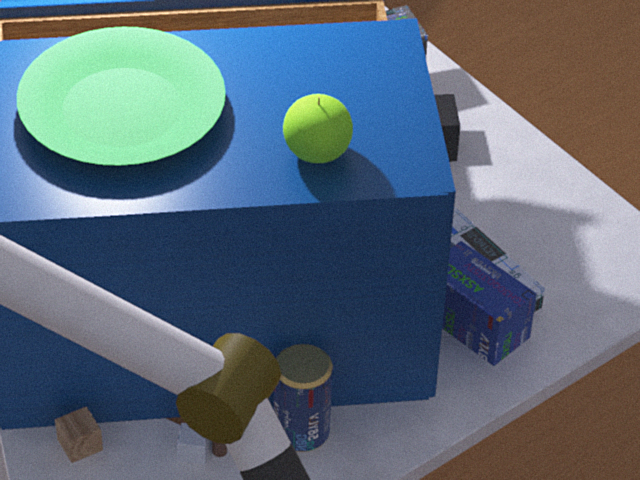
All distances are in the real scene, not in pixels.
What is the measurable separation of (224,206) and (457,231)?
1.625 feet

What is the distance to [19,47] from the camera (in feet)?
7.389

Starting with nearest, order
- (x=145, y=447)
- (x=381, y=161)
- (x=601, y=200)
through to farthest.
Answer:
(x=381, y=161) < (x=145, y=447) < (x=601, y=200)

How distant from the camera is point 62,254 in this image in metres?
2.099

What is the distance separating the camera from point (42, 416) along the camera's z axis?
2.287m

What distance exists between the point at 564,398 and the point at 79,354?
1277 millimetres

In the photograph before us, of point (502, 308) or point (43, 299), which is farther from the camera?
point (502, 308)

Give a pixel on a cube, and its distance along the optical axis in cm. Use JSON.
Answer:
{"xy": [191, 446], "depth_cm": 224.5}

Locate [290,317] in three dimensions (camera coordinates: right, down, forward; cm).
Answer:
(-3.3, 8.7, 221.1)

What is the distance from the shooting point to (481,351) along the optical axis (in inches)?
93.83

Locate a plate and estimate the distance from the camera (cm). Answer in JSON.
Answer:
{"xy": [120, 96], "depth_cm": 219.1}

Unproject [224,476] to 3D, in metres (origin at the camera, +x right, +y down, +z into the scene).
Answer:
(-0.110, 0.271, 2.256)

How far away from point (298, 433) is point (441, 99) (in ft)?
1.903

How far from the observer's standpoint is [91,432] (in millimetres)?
2246

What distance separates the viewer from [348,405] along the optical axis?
7.656ft

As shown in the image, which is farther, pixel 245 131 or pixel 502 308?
pixel 502 308

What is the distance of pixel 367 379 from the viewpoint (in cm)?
230.3

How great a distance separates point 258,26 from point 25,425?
55.4 centimetres

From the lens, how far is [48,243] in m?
2.085
